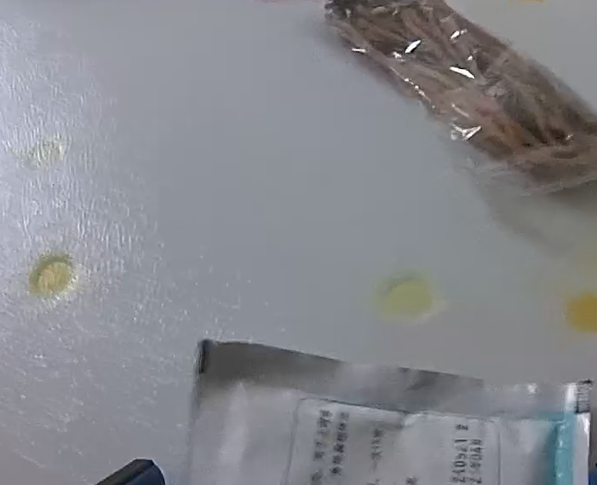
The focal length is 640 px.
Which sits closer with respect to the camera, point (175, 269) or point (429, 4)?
point (175, 269)

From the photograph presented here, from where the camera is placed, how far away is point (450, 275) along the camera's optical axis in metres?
0.18

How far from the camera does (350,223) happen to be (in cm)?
19.0

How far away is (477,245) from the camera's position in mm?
182

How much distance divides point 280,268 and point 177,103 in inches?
3.20

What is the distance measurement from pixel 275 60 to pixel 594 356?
0.504 ft

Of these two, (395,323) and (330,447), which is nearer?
(330,447)

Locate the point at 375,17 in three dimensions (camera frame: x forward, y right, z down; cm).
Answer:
(22.4, 2.7, -8.4)

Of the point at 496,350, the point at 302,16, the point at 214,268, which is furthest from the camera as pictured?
the point at 302,16

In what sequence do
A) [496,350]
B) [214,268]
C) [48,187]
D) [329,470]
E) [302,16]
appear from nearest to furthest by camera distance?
[329,470] < [496,350] < [214,268] < [48,187] < [302,16]

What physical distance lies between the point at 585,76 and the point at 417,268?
0.369 ft

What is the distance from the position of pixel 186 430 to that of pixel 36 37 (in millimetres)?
198

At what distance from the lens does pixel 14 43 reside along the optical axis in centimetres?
26.2

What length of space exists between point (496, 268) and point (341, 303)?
0.05m

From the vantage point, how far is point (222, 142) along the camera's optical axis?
0.21 metres

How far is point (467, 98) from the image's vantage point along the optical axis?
20.2 centimetres

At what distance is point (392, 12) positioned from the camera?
22.4 centimetres

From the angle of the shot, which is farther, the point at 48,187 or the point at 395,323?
the point at 48,187

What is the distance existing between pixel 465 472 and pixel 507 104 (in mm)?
118

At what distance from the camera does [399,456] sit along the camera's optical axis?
0.457 feet

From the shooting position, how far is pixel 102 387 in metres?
0.17

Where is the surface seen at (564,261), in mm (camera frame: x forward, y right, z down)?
(178, 79, 4)

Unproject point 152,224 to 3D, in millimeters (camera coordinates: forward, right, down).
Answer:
(196, -46, -6)
